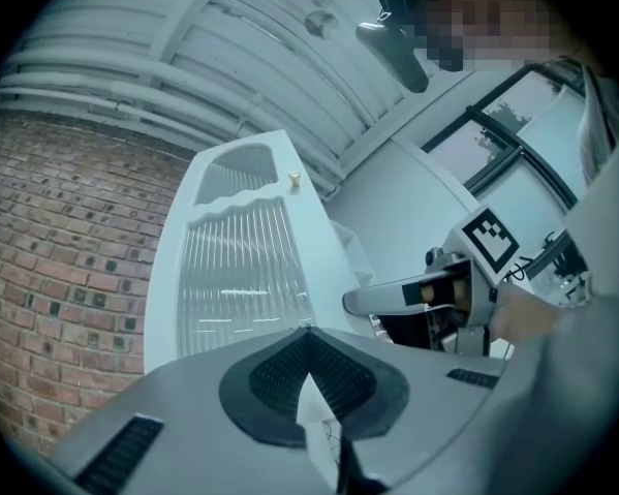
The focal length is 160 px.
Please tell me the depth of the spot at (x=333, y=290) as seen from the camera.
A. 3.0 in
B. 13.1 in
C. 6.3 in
C
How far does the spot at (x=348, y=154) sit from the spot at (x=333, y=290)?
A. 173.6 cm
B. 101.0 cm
A
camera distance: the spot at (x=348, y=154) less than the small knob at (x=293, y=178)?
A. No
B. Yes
A
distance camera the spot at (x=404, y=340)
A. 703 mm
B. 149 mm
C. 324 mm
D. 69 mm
B
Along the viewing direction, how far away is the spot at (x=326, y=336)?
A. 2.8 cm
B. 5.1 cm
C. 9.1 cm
C
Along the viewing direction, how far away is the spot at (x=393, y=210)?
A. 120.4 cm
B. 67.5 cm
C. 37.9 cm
A
